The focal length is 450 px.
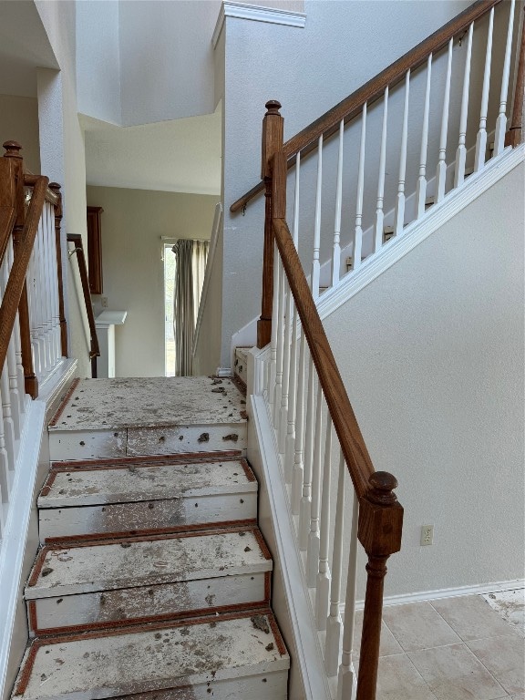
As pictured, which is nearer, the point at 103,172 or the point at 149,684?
the point at 149,684

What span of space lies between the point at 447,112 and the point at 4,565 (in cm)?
247

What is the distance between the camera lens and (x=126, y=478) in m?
1.78

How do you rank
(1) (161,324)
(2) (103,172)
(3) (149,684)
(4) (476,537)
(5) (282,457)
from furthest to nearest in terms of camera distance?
(1) (161,324) → (2) (103,172) → (4) (476,537) → (5) (282,457) → (3) (149,684)

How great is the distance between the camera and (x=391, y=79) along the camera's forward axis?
2010 millimetres

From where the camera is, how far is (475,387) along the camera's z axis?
2.35m

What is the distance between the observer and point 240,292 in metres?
2.78

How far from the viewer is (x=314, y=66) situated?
9.01 feet

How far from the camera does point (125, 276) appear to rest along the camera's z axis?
574cm

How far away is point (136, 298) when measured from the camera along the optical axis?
5.84 metres

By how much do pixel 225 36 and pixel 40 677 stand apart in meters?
3.07

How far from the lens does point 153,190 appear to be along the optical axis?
573cm

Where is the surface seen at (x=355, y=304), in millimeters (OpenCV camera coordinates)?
(439, -214, 2137)

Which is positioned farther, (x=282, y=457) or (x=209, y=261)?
(x=209, y=261)

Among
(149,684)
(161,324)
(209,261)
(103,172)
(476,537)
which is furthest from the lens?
(161,324)

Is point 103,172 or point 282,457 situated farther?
point 103,172

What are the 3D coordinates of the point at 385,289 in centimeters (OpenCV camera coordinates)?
(59, -29, 215)

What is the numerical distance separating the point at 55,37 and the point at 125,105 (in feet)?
3.10

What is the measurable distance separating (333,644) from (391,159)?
2780 mm

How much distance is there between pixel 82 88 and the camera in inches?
123

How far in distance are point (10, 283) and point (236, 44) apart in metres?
2.04

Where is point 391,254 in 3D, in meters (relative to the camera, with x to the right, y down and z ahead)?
(0.61, -0.45, 2.12)

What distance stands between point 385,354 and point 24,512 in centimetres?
165
